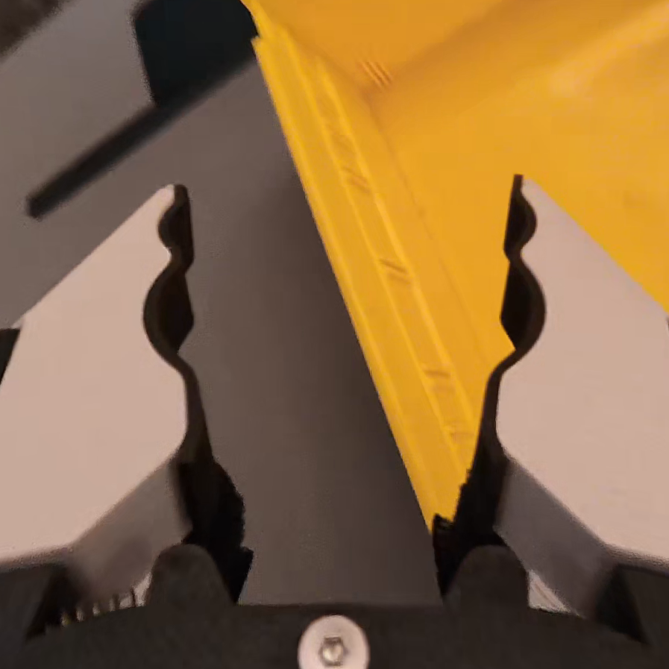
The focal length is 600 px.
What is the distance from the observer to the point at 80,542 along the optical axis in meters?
0.07

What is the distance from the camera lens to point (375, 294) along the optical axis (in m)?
0.22

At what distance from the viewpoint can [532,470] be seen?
0.07 metres

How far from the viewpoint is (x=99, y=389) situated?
83mm

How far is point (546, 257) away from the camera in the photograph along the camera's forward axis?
0.10 m

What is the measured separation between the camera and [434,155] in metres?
0.31

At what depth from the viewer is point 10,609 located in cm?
6.4

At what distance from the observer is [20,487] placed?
7.3cm
